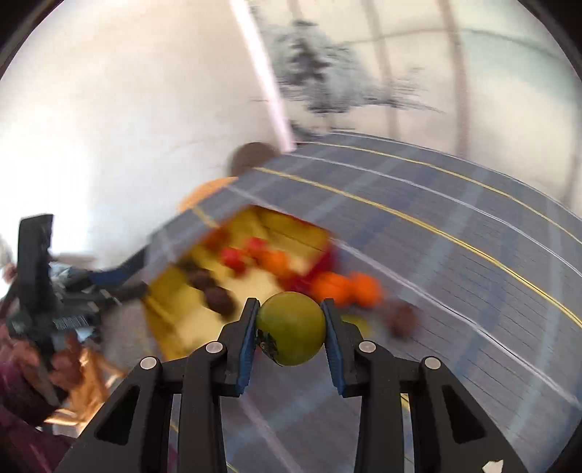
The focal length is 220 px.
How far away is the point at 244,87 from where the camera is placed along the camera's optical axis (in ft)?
4.673

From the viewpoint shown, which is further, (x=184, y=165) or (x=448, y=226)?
(x=184, y=165)

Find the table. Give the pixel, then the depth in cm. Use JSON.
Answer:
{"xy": [454, 291], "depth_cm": 20.5}

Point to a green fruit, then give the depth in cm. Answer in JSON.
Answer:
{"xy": [291, 327], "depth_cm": 9.4}

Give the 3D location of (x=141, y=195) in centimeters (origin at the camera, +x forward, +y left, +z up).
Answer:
(137.2, 111.1, 38.0)

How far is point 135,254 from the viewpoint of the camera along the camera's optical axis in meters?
1.506

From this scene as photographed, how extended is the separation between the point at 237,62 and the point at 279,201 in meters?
1.627

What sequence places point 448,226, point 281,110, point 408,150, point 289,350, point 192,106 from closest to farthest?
point 289,350, point 448,226, point 408,150, point 192,106, point 281,110

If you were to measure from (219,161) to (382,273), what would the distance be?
1.678 m

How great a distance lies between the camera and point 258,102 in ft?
5.093

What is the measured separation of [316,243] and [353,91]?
1.204m

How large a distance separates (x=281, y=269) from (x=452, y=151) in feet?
2.930

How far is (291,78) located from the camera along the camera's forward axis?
1280 mm

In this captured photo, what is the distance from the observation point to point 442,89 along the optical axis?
0.550 metres

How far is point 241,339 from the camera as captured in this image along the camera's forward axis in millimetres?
81

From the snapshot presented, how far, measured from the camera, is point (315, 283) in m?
0.240

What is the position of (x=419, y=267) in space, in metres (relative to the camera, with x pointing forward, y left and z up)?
(0.245, -0.161, -0.025)

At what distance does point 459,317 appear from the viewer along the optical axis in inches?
7.14

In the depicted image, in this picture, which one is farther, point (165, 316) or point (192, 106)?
point (192, 106)
